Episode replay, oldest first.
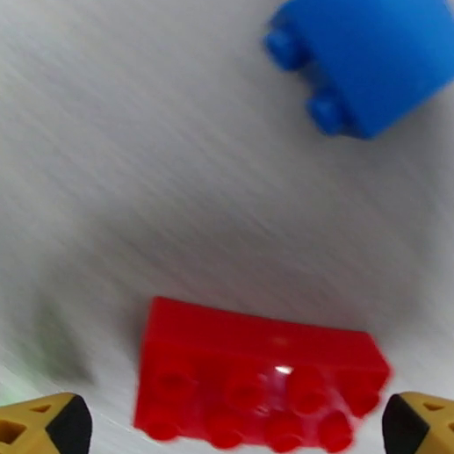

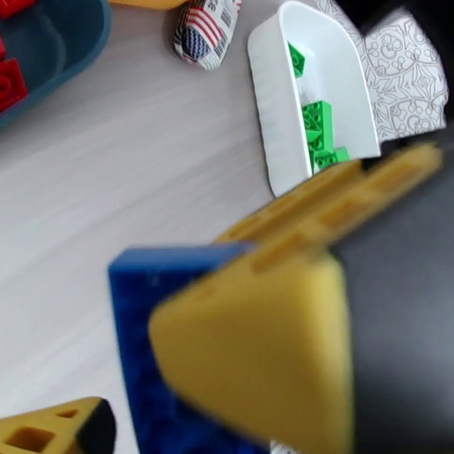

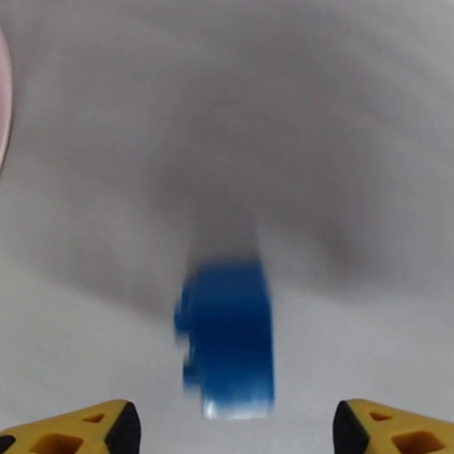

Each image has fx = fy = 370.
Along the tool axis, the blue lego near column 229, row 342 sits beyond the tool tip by 6 mm.
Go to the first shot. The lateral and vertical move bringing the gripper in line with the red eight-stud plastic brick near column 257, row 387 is 5 mm right and 20 mm up.
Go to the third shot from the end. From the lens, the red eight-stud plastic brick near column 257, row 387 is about 79 mm away.
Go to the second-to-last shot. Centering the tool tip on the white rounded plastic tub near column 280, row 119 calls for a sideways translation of 53 mm right.
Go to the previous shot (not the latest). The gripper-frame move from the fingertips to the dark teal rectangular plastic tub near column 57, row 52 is 128 mm left, 110 mm up and 212 mm forward.
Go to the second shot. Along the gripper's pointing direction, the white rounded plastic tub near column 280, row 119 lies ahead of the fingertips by 295 mm.
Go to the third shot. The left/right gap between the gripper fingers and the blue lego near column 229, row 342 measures 1 mm left.
